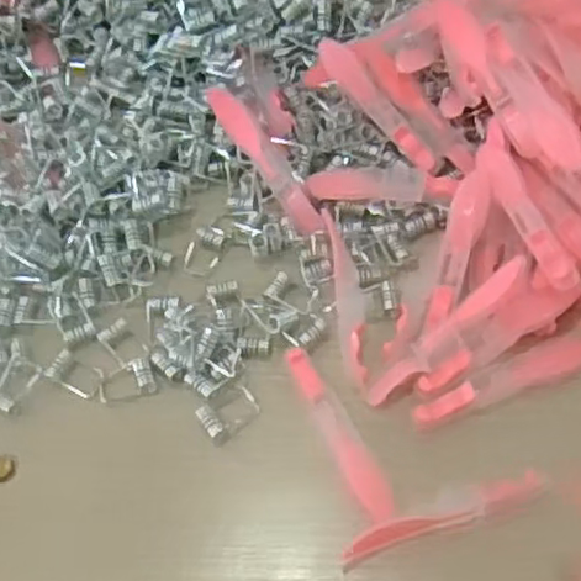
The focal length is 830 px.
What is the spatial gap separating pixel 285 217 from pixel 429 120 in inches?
3.08

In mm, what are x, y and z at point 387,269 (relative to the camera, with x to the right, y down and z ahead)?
(41, -9, 352)

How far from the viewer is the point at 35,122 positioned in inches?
15.99

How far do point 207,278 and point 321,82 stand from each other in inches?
4.22

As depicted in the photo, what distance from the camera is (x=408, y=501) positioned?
29.4 cm

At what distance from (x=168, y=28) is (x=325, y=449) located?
0.768 ft

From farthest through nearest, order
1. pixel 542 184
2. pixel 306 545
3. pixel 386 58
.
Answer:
pixel 386 58 → pixel 542 184 → pixel 306 545

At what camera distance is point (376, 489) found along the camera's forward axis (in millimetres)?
298

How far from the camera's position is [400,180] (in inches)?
14.48

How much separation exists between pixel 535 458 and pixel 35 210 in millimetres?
235

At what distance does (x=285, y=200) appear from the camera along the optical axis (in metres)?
0.368

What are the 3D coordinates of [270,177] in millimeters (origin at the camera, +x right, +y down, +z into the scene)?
(-9, -49, 367)

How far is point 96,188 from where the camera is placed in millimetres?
379

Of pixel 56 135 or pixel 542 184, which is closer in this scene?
pixel 542 184

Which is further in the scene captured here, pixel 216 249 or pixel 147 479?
pixel 216 249

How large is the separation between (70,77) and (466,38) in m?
0.198

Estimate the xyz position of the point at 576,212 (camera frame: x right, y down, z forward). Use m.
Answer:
(0.115, -0.031, 0.335)

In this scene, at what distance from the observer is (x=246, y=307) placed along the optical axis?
1.134 feet

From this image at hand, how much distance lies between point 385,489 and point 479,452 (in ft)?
0.125

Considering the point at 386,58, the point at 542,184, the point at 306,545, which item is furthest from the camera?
the point at 386,58

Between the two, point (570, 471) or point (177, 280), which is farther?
point (177, 280)

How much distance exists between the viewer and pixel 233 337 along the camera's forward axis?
1.103 ft

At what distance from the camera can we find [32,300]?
0.358 m
